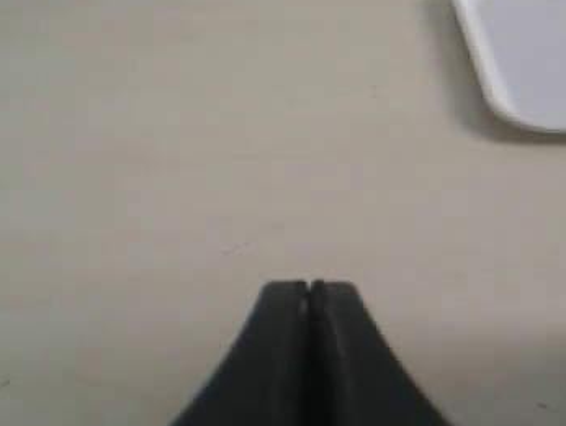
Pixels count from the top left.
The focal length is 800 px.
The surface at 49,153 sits 17.5in from the camera.
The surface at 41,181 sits 16.8in from the camera.
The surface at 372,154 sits 17.2in from the camera.
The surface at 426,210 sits 15.9in from the camera.
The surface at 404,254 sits 14.9in from the camera.
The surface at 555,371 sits 13.0in from the camera.
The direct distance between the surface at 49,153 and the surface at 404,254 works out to 8.0in.
